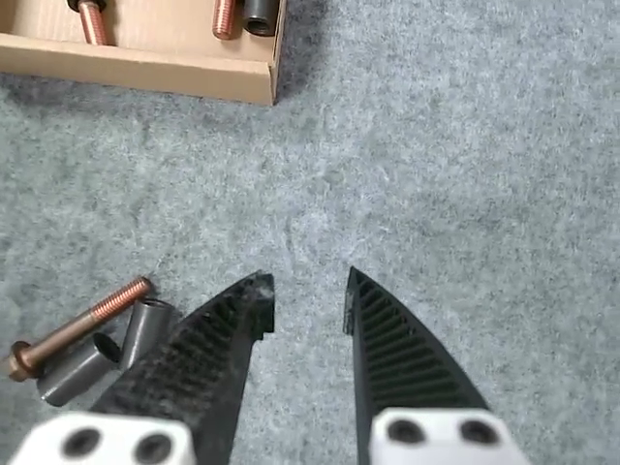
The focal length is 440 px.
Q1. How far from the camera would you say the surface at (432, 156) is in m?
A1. approximately 0.230 m

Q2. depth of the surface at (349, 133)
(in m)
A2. approximately 0.230 m

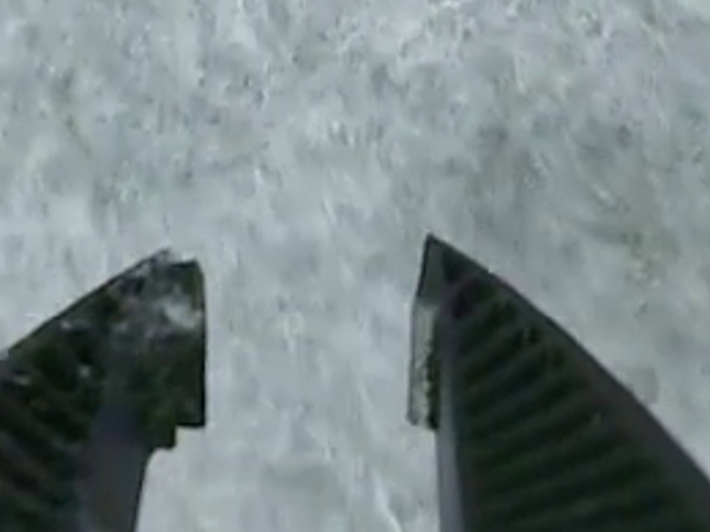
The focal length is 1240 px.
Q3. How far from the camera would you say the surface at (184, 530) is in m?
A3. approximately 0.190 m

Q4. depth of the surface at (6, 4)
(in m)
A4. approximately 0.174 m

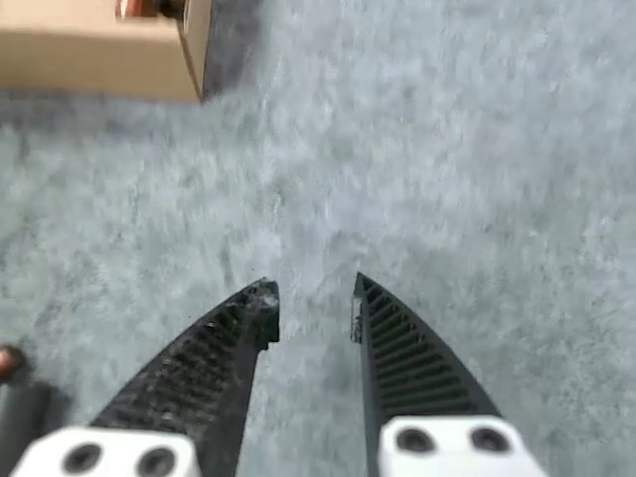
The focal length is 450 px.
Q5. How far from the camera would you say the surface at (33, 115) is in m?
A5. approximately 0.175 m

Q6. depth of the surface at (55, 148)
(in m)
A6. approximately 0.172 m

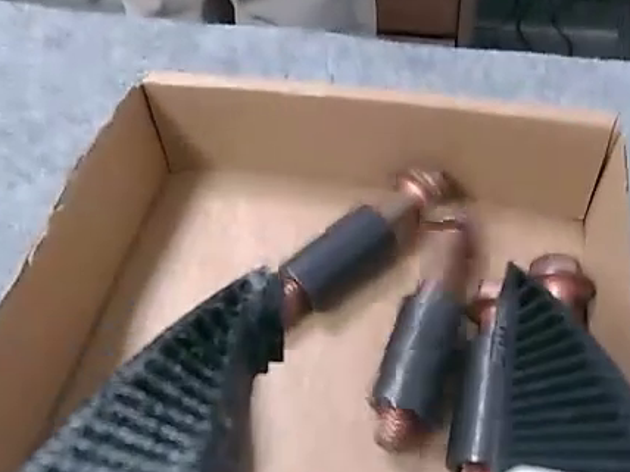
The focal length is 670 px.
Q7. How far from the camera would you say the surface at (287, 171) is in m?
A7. approximately 0.239 m

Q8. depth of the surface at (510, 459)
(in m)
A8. approximately 0.088 m

